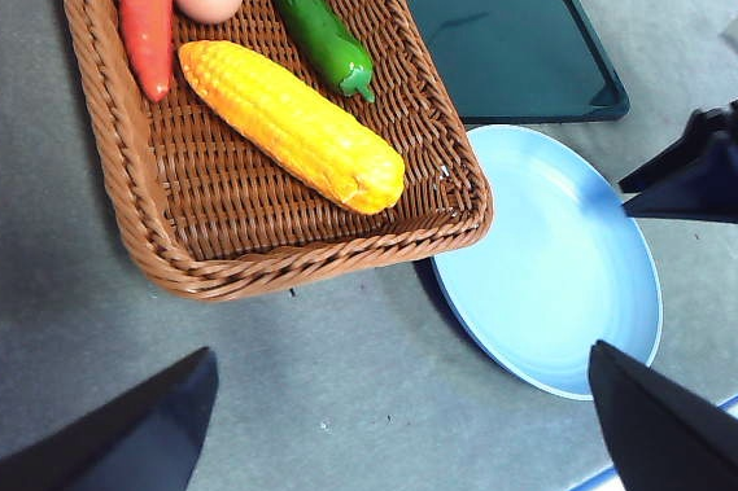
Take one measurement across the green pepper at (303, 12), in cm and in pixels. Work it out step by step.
Physical span ≈ 2.9 cm
Opposite edges: (285, 23), (325, 0)
Span in pixels = √((325 − 285)² + (23 − 0)²) = 46 px
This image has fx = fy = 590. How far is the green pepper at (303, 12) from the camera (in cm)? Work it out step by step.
Depth = focal length × physical span ÷ span in pixels = 590 × 2.9 ÷ 46 = 37.2 cm
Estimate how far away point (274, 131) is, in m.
0.308
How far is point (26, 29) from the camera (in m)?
0.319
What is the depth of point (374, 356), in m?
0.334
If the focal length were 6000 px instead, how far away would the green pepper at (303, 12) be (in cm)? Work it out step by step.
Depth = focal length × physical span ÷ span in pixels = 6000 × 2.9 ÷ 46 = 378.3 cm
